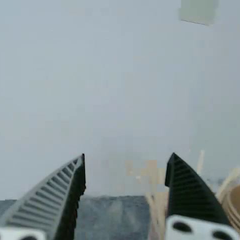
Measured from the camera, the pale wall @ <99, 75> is 335 millimeters away.
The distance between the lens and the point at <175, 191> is 94 millimeters.
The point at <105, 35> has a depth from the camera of 309 millimeters.
